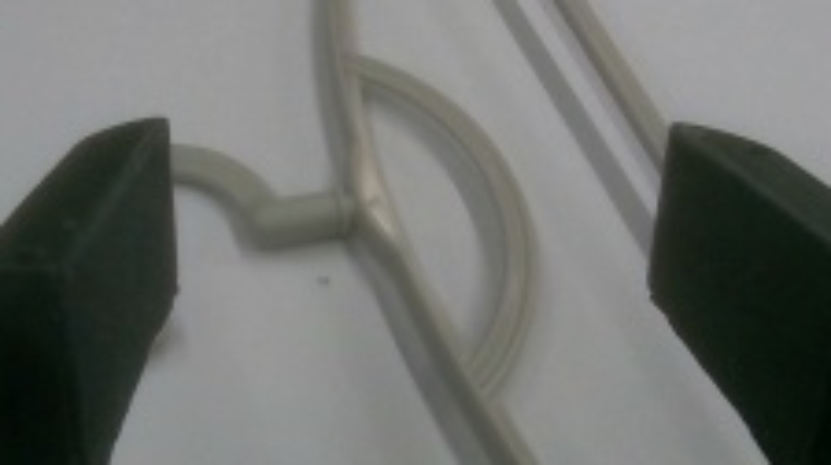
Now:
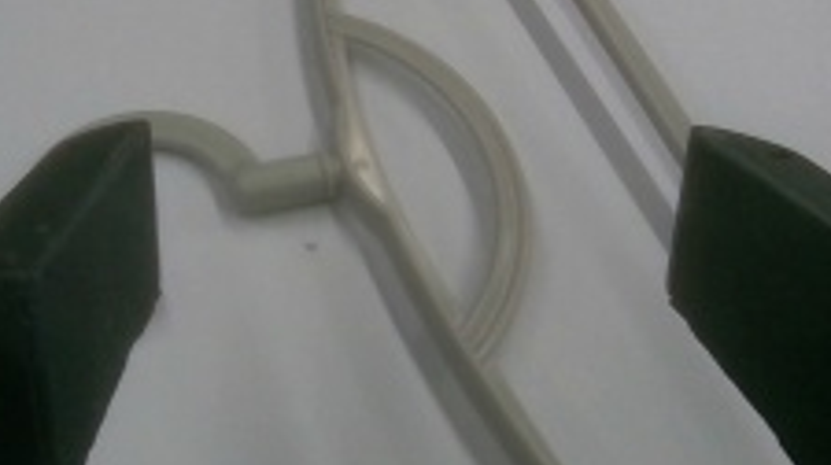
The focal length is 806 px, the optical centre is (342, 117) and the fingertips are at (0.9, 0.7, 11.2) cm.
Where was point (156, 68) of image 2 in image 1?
[178, 99]
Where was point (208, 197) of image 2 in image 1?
[226, 230]
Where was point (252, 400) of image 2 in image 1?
[265, 429]
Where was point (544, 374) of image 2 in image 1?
[548, 412]
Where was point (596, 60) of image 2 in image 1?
[602, 105]
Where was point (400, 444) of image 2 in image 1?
out of view
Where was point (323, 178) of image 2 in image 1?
[337, 215]
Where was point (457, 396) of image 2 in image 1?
[463, 430]
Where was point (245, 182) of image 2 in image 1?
[262, 217]
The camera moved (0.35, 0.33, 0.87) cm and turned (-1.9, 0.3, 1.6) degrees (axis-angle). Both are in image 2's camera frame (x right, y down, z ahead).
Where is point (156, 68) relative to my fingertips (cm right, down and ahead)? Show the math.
In image 1: (178, 99)
Lens distortion: small
With the camera's turn undone = (178, 99) rotated by (1.9, -0.3, -1.6) degrees = (173, 77)
Parallax in x = 173 − 156 = 17 px
Pixels from centre = 173 − 342 = -169 px
Depth = (focal length × move right − pixels from centre × move ahead) ÷ parallax = (806 × 0.35 − (-169) × 0.87) ÷ 17 = (282.1 − (-147.03)) ÷ 17 = 429.13 ÷ 17 = 25.2 cm
Right of the camera = (x − centre x) × depth ÷ focal length = (156 − 342) × 25.2 ÷ 806 = -5.8 cm
Down from the camera = (y − centre y) × depth ÷ focal length = (68 − 117) × 25.2 ÷ 806 = -1.5 cm
From the fingertips = (right, down, depth) − fingertips = (-5.8, -1.5, 25.2) − (0.9, 0.7, 11.2) = (-6.7, -2.2, 14.0) cm
Is that point where the fingertips would close? no
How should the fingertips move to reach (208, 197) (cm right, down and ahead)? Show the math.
In image 1: (226, 230)
Lens distortion: small
With the camera's turn undone = (226, 230) rotated by (1.9, -0.3, -1.6) degrees = (225, 206)
Parallax in x = 225 − 208 = 17 px
Pixels from centre = 225 − 342 = -117 px
Depth = (focal length × move right − pixels from centre × move ahead) ÷ parallax = (806 × 0.35 − (-117) × 0.87) ÷ 17 = (282.1 − (-101.79)) ÷ 17 = 383.89 ÷ 17 = 22.6 cm
Right of the camera = (x − centre x) × depth ÷ focal length = (208 − 342) × 22.6 ÷ 806 = -3.8 cm
Down from the camera = (y − centre y) × depth ÷ focal length = (197 − 117) × 22.6 ÷ 806 = 2.2 cm
From the fingertips = (right, down, depth) − fingertips = (-3.8, 2.2, 22.6) − (0.9, 0.7, 11.2) = (-4.7, 1.5, 11.4) cm
Is that point where the fingertips would close? no
